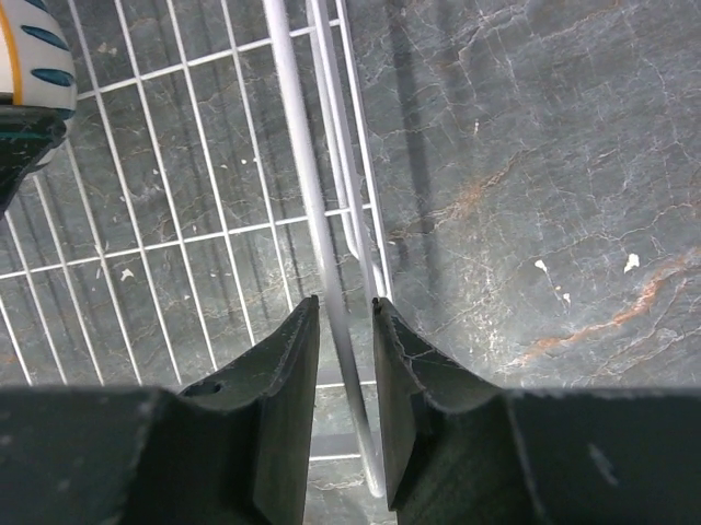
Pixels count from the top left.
[INFO] farther of the spot at 518,46 and the spot at 159,112: The spot at 159,112.
[INFO] distance camera to the spot at 432,255: 10.0in.
[INFO] camera-to-spot at 647,86 distance: 8.4in.
[INFO] distance the spot at 404,280 to the spot at 159,112: 7.2in.
[INFO] depth to the spot at 330,494: 12.1in.
[INFO] the spot at 496,326 camera distance: 10.1in.
[INFO] the spot at 432,255 ↔ the spot at 330,494 distance: 7.5in.
